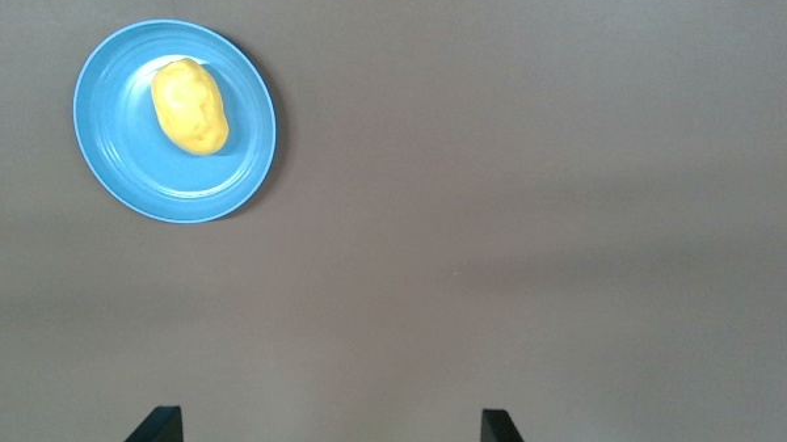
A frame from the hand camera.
distance left right from fingers to the potato? Use centimeters. Use signs: + is right.
=> -15.7
Does the TCP fall short of the potato after 81cm along its heading? True or false?
=> False
How much should the hand move up or down, in its own frame, to line up with the potato? Use centimeters. Count up as positive.
=> 15.8
